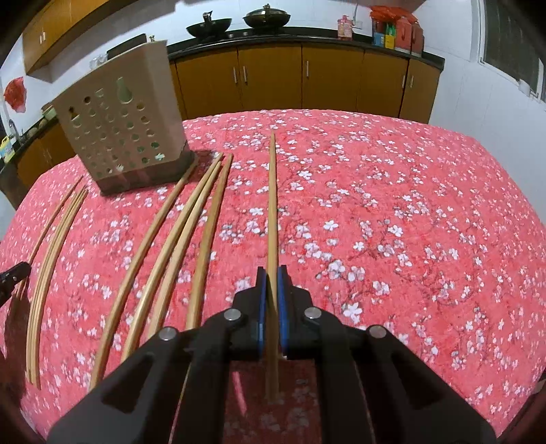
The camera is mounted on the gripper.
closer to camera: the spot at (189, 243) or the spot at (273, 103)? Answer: The spot at (189, 243).
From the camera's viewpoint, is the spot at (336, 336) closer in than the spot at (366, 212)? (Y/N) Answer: Y.
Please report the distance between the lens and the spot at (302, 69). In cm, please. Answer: Roughly 102.1 centimeters.
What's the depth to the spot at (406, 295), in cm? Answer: Roughly 11.4 centimeters.
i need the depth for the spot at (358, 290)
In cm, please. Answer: Roughly 12.0 centimeters.
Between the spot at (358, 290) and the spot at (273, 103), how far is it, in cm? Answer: Roughly 134.3 centimeters.
